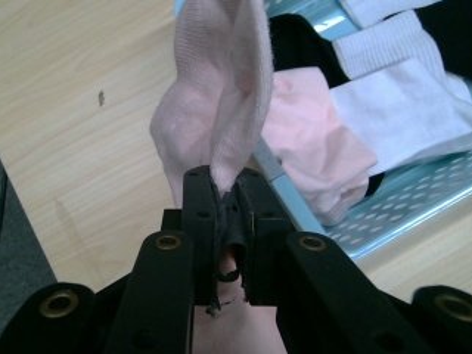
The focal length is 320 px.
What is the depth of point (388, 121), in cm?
26.0
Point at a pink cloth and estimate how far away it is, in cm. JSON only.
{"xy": [325, 157], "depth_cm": 25.0}
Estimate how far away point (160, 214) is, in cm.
28.3
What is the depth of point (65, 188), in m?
0.29
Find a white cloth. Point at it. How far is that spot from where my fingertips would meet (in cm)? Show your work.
Where the fingertips would meet: at (222, 195), depth ≈ 11.2 cm
White cloth: at (413, 123), depth ≈ 25.7 cm
Forward = object depth − fingertip depth = 25.7 − 11.2 = 14.5 cm
Right of the fingertips ≈ 17.0 cm
Down from the fingertips ≈ -5.0 cm
Straight-line distance = √(forward² + right² + down²) = √(14.5² + 17.0² + (-5.0)²) = 22.9 cm
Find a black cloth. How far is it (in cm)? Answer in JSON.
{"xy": [463, 24], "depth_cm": 26.8}
